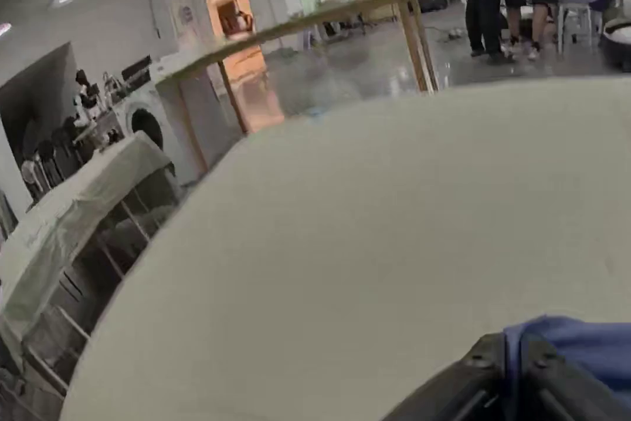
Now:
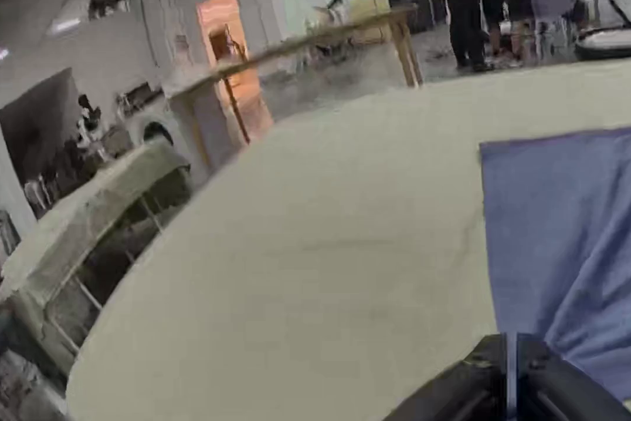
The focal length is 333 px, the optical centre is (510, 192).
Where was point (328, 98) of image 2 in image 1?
[335, 77]
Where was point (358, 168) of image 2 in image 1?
[334, 248]
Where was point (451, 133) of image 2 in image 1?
[468, 196]
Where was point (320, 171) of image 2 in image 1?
[286, 239]
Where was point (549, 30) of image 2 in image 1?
[571, 17]
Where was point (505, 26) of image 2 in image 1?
[526, 10]
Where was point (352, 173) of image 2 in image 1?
[325, 258]
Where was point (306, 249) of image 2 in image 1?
[264, 411]
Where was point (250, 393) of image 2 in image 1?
out of view
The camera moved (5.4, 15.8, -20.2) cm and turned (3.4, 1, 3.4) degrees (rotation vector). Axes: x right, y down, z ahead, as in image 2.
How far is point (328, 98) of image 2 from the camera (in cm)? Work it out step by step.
Match in image 1: (335, 77)
Lens distortion: too large to triangulate
Depth ~ 355.5 cm
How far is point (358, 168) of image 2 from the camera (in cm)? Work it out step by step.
Match in image 1: (334, 248)
Lens distortion: too large to triangulate
Depth ~ 59.6 cm
